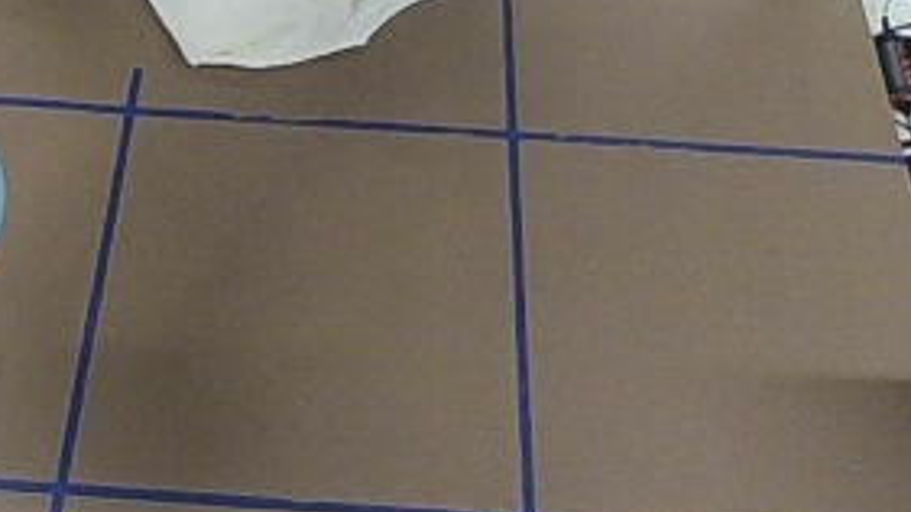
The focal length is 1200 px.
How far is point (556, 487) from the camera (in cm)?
102.3
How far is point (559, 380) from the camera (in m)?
1.081
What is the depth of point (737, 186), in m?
1.201
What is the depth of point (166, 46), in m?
1.301
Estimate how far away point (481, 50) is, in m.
1.303
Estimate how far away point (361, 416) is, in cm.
105.9
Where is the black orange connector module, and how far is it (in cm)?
(909, 56), 137.7 cm
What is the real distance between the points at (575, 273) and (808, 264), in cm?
22.7
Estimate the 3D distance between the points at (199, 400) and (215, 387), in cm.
1.9
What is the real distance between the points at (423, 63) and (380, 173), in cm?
15.2
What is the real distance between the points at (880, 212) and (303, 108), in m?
0.584
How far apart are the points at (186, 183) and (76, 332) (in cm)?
19.0
